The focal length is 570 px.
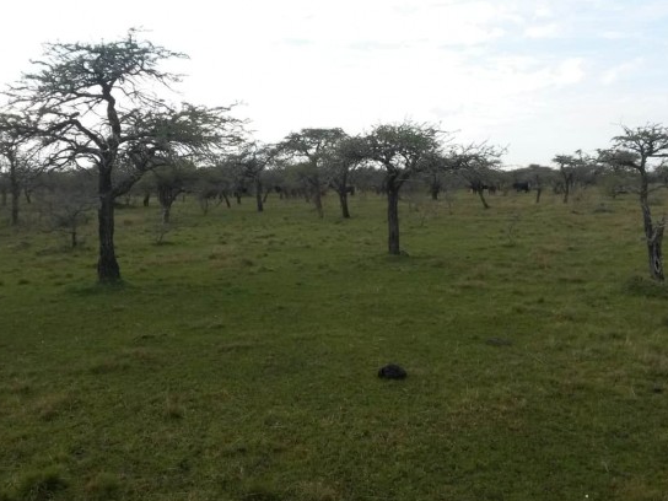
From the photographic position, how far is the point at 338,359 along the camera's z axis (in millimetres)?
11101

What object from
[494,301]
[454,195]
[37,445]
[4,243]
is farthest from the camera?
[454,195]

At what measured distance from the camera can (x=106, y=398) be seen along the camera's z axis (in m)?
9.41

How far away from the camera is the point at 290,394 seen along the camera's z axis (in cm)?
942

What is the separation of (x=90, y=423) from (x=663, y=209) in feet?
141

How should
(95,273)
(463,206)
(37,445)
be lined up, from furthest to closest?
(463,206) → (95,273) → (37,445)

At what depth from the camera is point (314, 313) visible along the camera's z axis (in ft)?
48.3

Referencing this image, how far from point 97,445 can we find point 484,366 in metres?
6.65

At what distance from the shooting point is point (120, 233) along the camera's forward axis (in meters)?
35.4

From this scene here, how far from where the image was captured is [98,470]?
7148 millimetres

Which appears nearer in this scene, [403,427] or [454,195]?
[403,427]

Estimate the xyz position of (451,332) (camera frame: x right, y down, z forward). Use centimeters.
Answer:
(266, 185, 1284)

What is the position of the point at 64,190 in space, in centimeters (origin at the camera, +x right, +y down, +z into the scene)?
(-1969, -436, 4156)

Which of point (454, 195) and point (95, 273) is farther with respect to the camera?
point (454, 195)

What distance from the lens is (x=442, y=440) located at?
778cm

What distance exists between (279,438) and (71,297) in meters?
11.5

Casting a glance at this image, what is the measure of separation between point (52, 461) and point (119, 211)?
163ft

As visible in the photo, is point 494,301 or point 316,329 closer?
point 316,329

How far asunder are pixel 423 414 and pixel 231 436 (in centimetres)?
285

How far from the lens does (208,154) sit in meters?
18.2

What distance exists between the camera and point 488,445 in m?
7.63

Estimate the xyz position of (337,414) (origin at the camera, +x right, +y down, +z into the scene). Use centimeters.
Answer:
(5, 249, 865)

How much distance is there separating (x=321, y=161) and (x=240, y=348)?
31.9m
